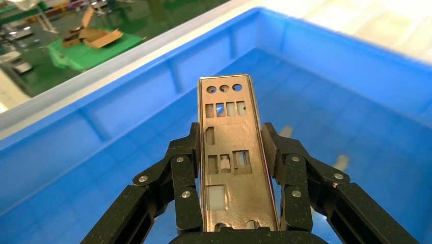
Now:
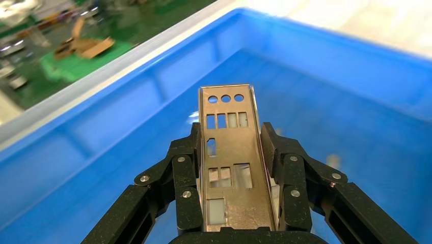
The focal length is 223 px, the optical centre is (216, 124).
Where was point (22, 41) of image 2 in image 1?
[29, 27]
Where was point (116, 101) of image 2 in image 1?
[133, 90]
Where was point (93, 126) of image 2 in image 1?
[110, 112]
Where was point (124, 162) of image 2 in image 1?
[137, 150]
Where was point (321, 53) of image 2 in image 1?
[336, 57]
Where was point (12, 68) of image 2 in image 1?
[18, 53]
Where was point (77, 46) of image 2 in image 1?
[85, 35]
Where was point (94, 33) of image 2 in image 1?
[102, 23]
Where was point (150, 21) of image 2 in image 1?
[159, 15]
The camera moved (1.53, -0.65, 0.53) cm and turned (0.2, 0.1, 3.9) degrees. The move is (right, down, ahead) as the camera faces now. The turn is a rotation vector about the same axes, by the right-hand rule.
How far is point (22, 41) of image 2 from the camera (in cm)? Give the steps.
Match in image 1: (29, 27)
Lens distortion: small
With the camera's turn undone = (29, 27) rotated by (-0.2, -0.1, -3.9) degrees = (22, 41)
Disparity in x = 22 - 22 = 0 px, too small to triangulate
Estimated depth: about 231.8 cm
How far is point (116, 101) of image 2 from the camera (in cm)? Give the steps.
Match in image 1: (133, 90)
Lens distortion: small
With the camera's turn undone = (133, 90) rotated by (-0.2, -0.1, -3.9) degrees = (131, 97)
Disparity in x = 131 - 116 = 15 px
Pixels from centre = 131 - 216 = -85 px
Depth = (focal length * move right - pixels from centre * move ahead) / disparity = (223 * 1.53 - (-85) * 0.53) / 15 = (341.19 - (-45.05)) / 15 = 386.24 / 15 = 25.7 cm
